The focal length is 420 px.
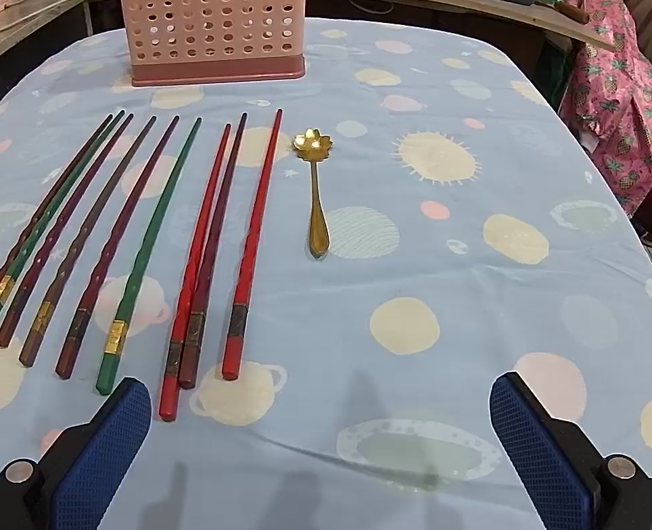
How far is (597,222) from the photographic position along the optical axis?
0.28 meters

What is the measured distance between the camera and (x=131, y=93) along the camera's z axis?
371 mm

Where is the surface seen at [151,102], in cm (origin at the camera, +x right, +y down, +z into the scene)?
(-16.7, -15.6, 35.6)

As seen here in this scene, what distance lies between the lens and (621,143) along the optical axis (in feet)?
2.66

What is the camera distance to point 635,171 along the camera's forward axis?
0.81m

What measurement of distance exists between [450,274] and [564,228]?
4.41 inches

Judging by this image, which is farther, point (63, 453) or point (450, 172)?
point (450, 172)

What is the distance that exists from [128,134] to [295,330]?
239 mm

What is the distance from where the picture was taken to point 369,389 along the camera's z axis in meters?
0.19

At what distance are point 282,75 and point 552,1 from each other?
937 millimetres

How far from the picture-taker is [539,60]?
2.794ft

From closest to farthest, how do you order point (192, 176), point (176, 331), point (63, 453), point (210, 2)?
point (63, 453)
point (176, 331)
point (192, 176)
point (210, 2)

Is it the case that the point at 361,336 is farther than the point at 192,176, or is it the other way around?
the point at 192,176

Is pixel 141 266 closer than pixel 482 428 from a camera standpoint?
No

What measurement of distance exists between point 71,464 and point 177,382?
11.9 cm

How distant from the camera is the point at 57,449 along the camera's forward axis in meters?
0.07

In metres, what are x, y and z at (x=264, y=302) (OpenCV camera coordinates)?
(-0.032, 0.020, 0.219)

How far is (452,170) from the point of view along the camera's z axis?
303 millimetres

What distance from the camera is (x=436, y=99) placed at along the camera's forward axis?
381 millimetres

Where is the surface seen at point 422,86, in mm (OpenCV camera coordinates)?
(100, -186, 401)

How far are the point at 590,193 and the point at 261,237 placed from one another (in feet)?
0.89

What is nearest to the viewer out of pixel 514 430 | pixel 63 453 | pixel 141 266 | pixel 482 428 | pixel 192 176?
pixel 63 453

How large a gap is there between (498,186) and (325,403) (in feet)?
0.69
